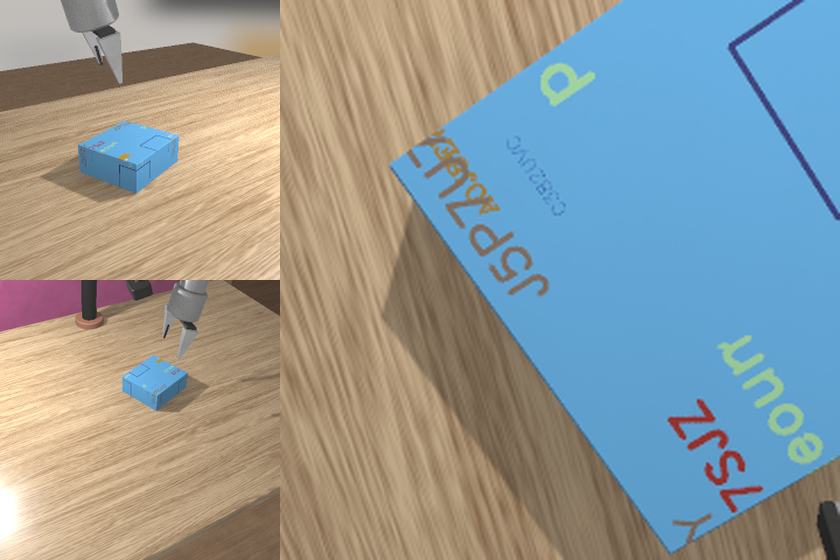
(1) What depth does the camera see the box seen at (730, 227) at in millimetres?
Solution: 239
(2) How far does the camera sit from the point at (353, 247) in millimetres?
Solution: 299
(3) Find the distance between the box seen at (730, 227) and the point at (684, 472). Use millimetres.
Solution: 65
(4) Given the point at (407, 247) and the point at (684, 472), return the one farther from the camera.
Solution: point at (407, 247)
